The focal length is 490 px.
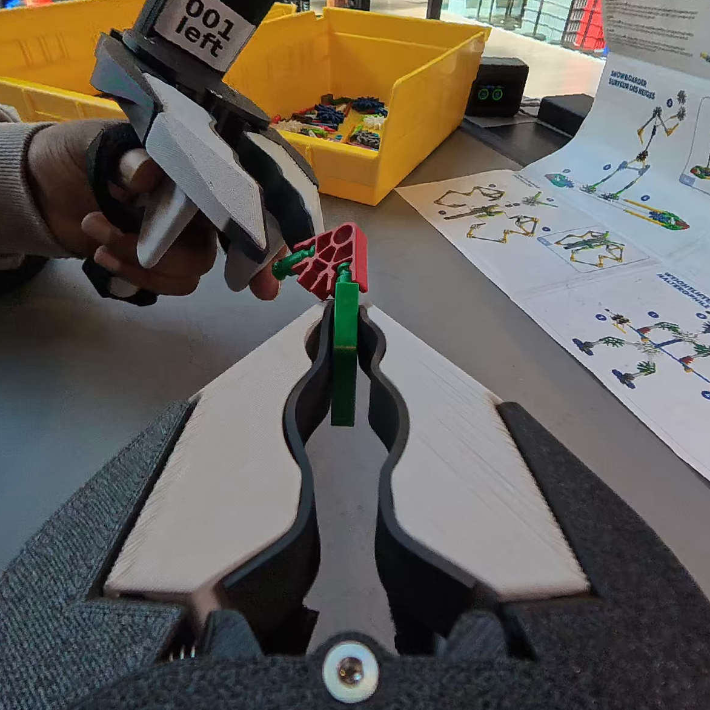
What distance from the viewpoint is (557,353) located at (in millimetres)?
301

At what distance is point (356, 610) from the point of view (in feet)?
0.603

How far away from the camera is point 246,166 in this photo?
215 mm

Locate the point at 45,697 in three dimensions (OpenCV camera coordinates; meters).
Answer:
(-0.034, 0.037, 0.052)

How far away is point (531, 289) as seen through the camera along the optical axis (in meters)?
0.349

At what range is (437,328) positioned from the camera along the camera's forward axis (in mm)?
314

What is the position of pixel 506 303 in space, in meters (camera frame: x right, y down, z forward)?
(0.103, -0.035, 0.337)

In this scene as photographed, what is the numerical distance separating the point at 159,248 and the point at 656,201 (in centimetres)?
42.2

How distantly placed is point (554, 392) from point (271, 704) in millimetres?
257

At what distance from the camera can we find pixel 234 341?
11.64 inches

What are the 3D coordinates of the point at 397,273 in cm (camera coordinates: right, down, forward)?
(3.0, -5.9, 35.9)

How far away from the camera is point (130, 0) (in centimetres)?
62.1

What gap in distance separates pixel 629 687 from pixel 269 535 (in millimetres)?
47

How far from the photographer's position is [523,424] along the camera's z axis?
0.091 meters

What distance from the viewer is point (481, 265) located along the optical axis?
37.1 centimetres
